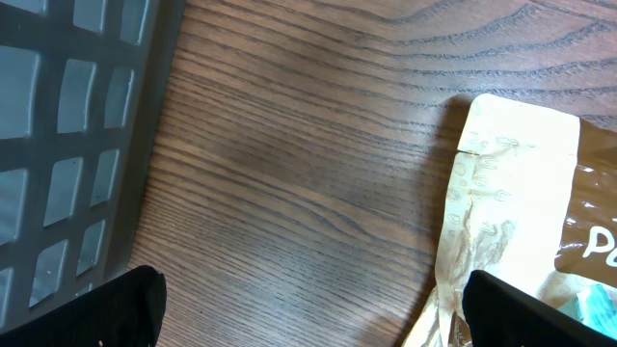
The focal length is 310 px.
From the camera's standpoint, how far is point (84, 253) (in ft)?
0.462

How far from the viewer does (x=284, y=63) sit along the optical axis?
168mm

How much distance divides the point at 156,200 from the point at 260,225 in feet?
0.226

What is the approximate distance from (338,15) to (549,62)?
104 millimetres

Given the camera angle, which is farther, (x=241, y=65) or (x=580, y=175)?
(x=241, y=65)

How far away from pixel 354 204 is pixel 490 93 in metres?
0.089

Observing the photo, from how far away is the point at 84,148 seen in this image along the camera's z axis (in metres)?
0.119

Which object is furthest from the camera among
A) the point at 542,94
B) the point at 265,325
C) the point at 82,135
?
the point at 265,325

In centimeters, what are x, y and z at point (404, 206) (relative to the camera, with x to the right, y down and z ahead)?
(5.1, 1.8, 17.1)

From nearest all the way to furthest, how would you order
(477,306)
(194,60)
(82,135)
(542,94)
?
(477,306)
(82,135)
(542,94)
(194,60)

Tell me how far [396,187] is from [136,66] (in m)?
0.139

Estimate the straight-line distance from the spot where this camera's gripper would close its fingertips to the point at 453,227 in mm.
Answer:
77

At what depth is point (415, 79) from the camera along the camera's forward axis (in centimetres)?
15.9

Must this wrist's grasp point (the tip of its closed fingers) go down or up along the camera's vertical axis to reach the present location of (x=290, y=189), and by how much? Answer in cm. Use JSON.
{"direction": "up", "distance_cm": 2.5}

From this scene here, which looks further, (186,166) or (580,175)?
(186,166)

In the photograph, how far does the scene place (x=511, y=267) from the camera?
124mm

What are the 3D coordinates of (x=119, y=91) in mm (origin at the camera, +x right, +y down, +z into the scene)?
(-79, -35, 129)

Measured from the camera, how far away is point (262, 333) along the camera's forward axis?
0.200 metres

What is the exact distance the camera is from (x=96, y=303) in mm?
70

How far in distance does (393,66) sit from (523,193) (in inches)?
3.30

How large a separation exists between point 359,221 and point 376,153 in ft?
0.128

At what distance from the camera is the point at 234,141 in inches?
7.11

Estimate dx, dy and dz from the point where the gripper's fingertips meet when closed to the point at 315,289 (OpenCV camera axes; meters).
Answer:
(0.004, 0.036, 0.093)

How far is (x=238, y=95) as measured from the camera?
0.176m

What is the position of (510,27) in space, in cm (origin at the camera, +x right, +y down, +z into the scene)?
(9.6, -7.0, 14.8)

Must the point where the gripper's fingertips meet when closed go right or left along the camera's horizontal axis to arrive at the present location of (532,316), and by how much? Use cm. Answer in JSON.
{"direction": "right", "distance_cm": 4.9}
